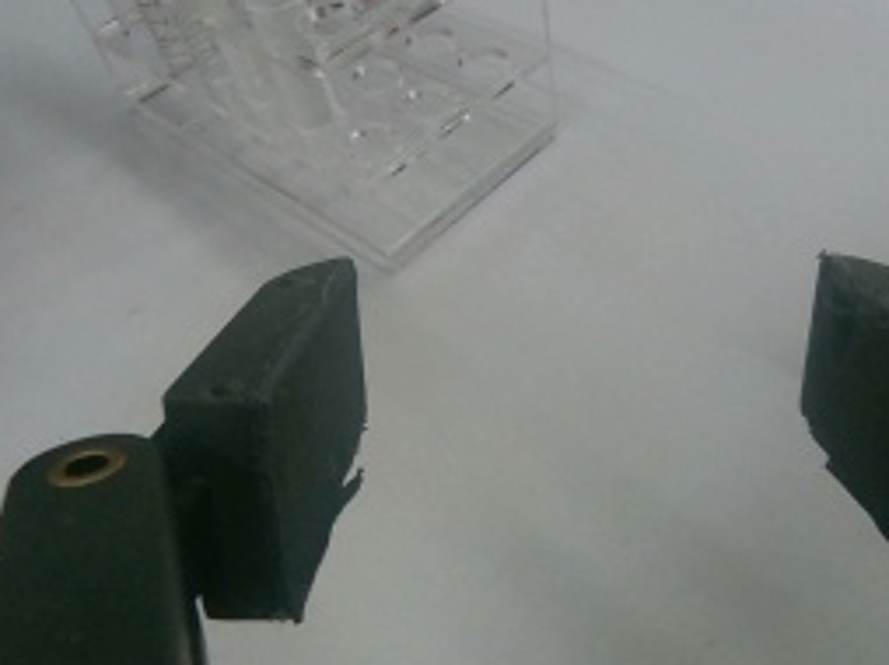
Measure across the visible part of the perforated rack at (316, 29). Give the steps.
Actual size: about 17.4 cm
Opposite edges: (120, 84), (551, 84)
Size in pixels = 551 - 120 = 431 px
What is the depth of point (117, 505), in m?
0.063
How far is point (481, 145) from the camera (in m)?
0.260
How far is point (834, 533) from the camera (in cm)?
17.0
